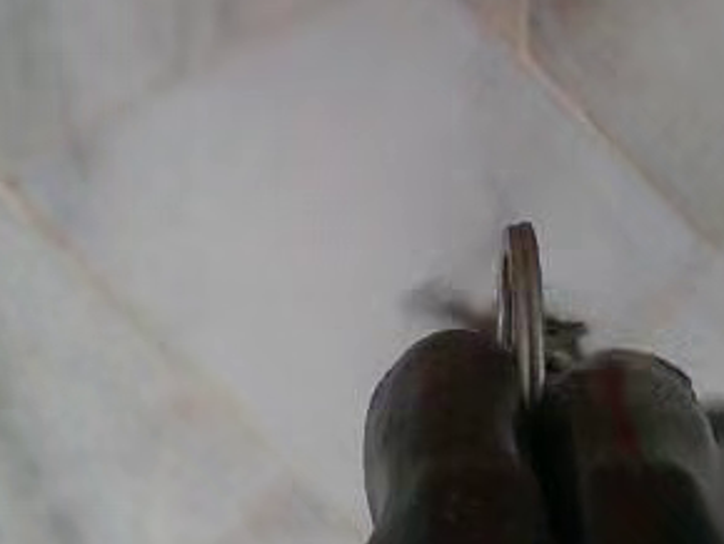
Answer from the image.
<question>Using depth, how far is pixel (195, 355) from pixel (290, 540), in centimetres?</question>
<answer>13.2 centimetres.</answer>
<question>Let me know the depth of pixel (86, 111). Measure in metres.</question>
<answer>0.668 metres.</answer>
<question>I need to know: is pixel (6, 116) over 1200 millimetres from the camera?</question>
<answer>No.</answer>
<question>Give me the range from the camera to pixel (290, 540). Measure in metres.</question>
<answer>0.634 metres.</answer>
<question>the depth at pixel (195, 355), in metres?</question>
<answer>0.649 metres.</answer>
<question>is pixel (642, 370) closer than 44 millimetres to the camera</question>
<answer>No.</answer>
